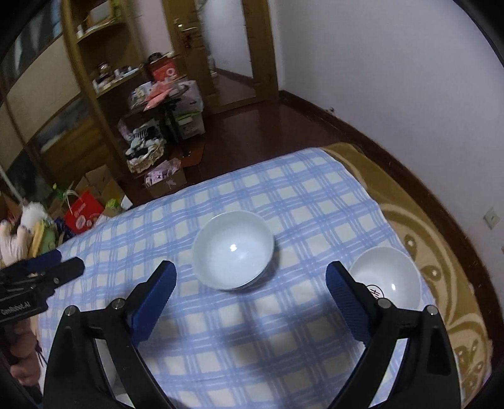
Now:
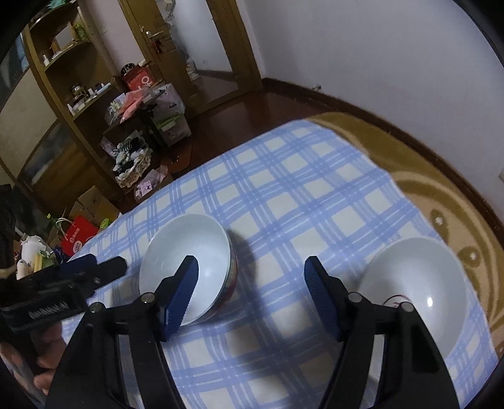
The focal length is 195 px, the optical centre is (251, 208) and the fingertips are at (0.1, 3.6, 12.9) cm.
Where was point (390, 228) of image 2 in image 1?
[372, 242]
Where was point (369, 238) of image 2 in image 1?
[358, 245]
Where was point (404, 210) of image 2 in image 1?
[384, 231]
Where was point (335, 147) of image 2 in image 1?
[343, 177]
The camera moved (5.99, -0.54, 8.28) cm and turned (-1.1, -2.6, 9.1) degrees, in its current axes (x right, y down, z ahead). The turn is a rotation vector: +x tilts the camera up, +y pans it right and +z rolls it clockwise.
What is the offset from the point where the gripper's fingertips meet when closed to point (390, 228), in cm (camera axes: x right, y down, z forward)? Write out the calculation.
Same point in image 1: (372, 242)
Lens distortion: too large to triangulate
Depth ≈ 16.5 cm
Right of the camera ≈ 14.6 cm
Down from the camera ≈ 2.1 cm
Offset = (right, down, depth) - fingertips = (14.6, 2.1, 16.5) - (0.1, 3.6, 12.9) = (14.5, -1.5, 3.6) cm
Would closing now pinch that exact spot? no
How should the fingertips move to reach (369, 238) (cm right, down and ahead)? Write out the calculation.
Same point in image 1: (358, 245)
Lens distortion: too large to triangulate
Depth ≈ 16.7 cm
Right of the camera ≈ 11.9 cm
Down from the camera ≈ 3.0 cm
Offset = (right, down, depth) - fingertips = (11.9, 3.0, 16.7) - (0.1, 3.6, 12.9) = (11.8, -0.6, 3.8) cm
Would closing now pinch that exact spot? no
